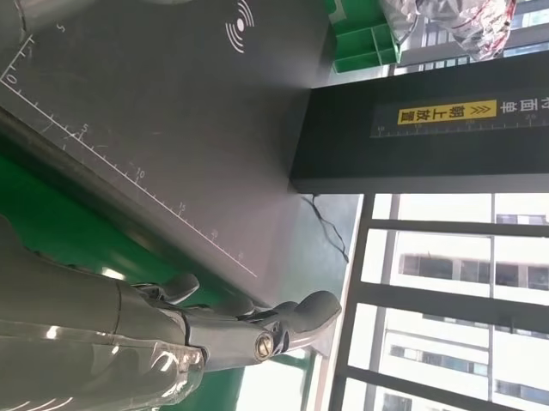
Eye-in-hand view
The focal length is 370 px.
Need depth of the spot located at (159,111) from the camera.
=> 25.1 centimeters
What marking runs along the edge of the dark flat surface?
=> A white ruler scale with numbers
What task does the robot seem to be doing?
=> It seems to be handling packages at a scanning or weighing station.
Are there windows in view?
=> Yes, on the right side.
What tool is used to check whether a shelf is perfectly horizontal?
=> A spirit level
